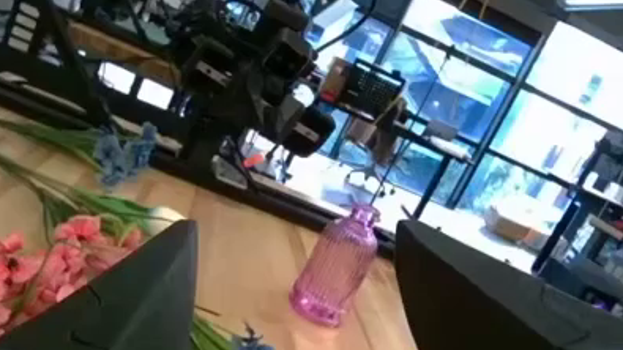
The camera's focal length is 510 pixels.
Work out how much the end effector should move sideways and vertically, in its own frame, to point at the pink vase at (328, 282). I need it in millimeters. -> To line the gripper up with the pink vase at (328, 282) in its own frame, it should move 58 millimeters right and 246 millimeters down.
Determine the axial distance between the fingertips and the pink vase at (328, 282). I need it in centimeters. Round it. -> About 35 centimeters along the axis.
